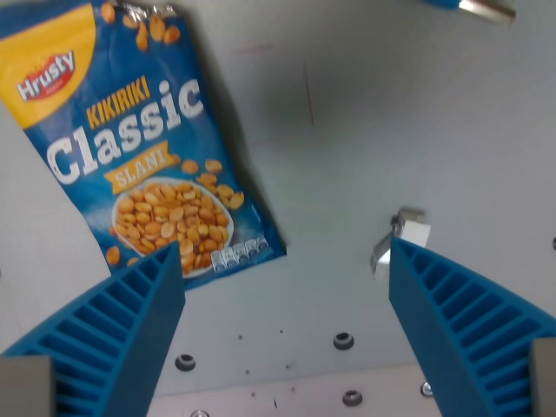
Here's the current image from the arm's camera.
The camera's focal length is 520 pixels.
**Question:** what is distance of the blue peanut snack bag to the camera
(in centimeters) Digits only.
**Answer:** 34.6

